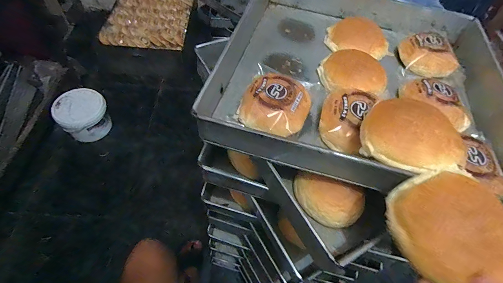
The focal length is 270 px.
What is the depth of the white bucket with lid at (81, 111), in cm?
127.8
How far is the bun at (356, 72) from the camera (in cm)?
42.9
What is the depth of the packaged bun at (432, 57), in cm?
48.4
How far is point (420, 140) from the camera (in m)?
0.28
